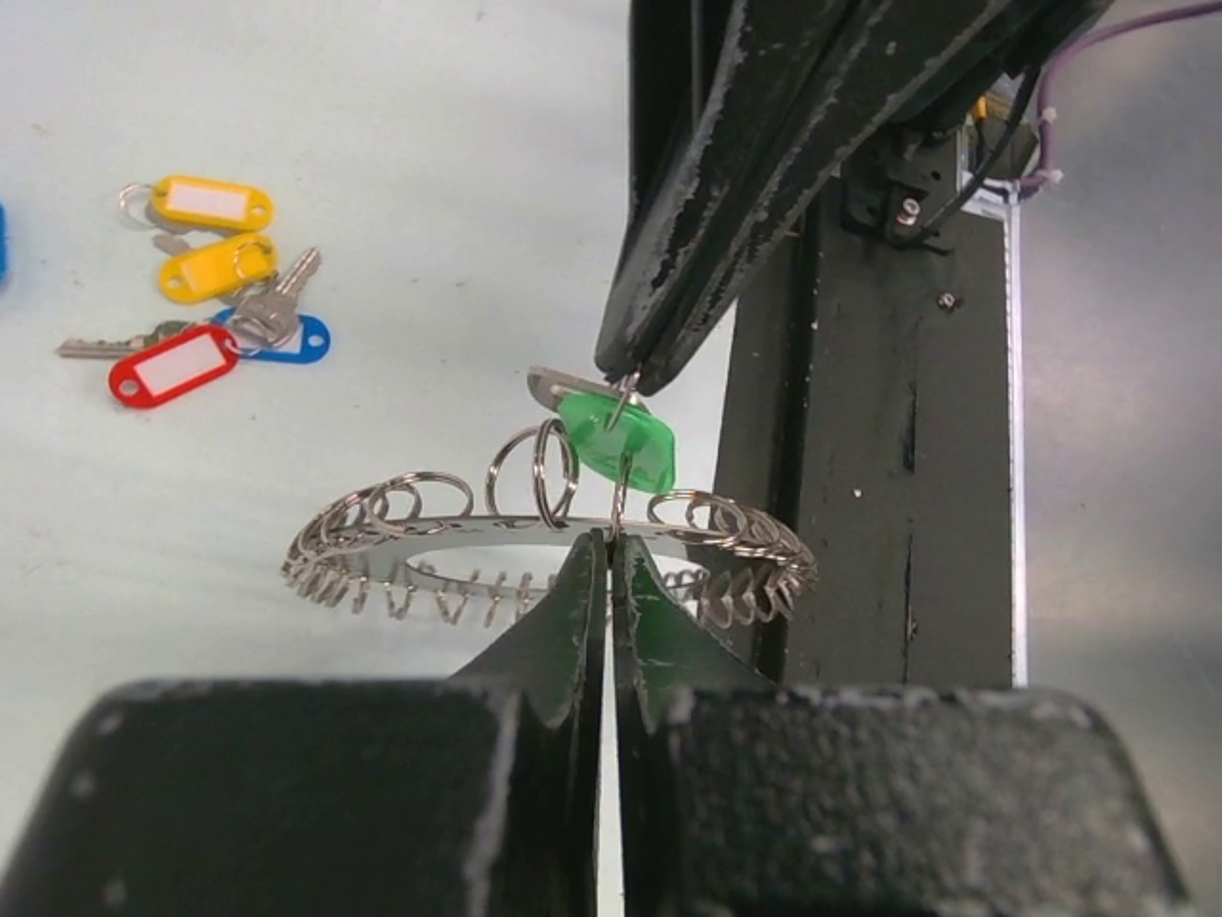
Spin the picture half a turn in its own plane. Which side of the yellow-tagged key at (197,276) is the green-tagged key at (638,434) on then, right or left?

left

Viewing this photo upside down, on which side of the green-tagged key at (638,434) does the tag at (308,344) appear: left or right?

right

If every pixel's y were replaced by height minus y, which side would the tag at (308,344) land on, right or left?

left

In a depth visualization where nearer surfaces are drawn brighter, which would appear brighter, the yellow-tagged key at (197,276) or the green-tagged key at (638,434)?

the green-tagged key

